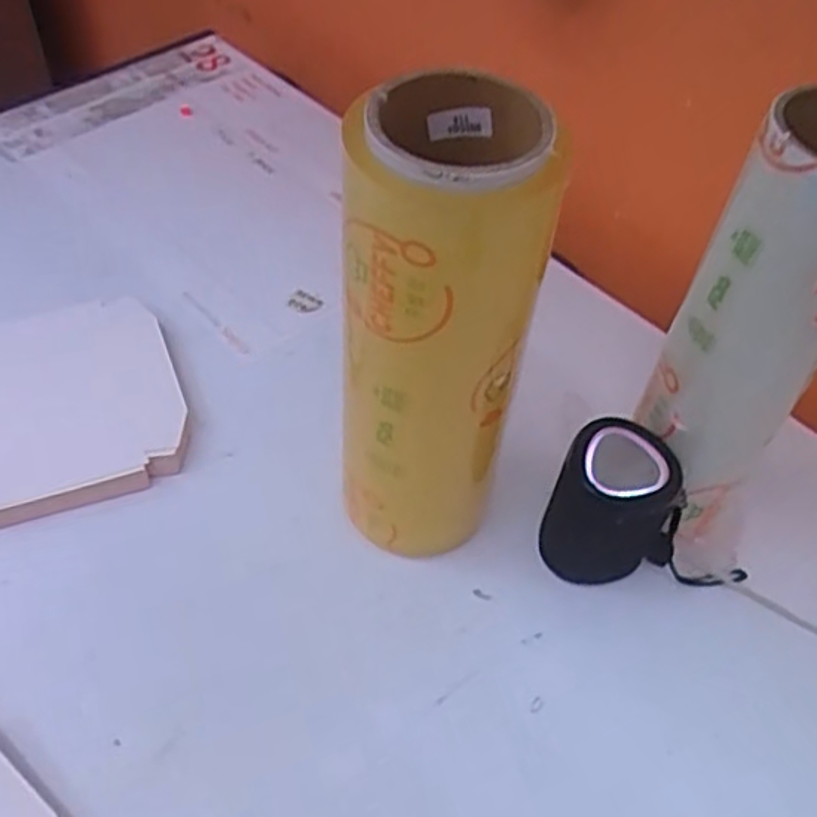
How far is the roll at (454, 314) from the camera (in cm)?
50.4
